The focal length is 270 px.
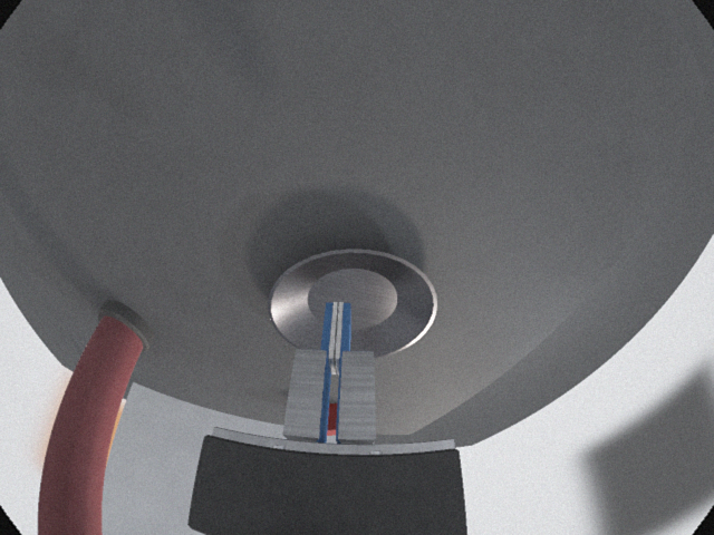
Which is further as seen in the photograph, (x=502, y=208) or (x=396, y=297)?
(x=396, y=297)

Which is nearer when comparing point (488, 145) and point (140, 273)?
point (488, 145)

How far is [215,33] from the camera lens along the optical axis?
0.098 metres

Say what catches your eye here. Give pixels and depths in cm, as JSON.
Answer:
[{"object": "plate", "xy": [373, 295], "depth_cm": 23.0}]

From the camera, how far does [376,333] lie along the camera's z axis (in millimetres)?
259

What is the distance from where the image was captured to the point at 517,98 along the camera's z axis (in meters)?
0.127

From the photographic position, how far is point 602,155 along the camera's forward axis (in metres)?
0.144

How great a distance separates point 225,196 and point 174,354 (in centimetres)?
28.3

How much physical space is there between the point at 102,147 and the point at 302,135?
172 mm

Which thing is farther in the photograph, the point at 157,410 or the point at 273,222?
the point at 157,410

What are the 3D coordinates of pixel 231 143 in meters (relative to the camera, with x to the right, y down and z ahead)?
(-0.080, -0.080, 0.145)

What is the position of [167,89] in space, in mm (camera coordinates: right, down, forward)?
(-122, -115, 114)

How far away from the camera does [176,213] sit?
0.174 meters

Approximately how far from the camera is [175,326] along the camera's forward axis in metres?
0.264

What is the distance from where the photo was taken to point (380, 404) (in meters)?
0.406

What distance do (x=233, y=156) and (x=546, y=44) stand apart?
0.734 feet

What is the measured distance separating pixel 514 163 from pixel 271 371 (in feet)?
1.161

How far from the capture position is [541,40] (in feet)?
0.319
